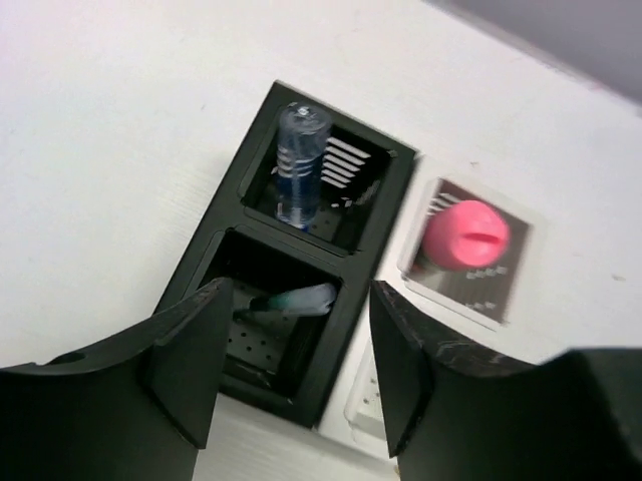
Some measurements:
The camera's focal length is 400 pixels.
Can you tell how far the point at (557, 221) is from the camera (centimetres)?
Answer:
43.4 cm
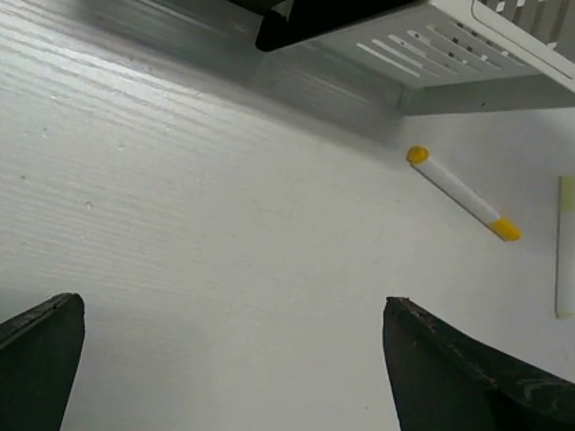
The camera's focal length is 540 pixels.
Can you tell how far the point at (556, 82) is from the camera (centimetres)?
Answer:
25.6 cm
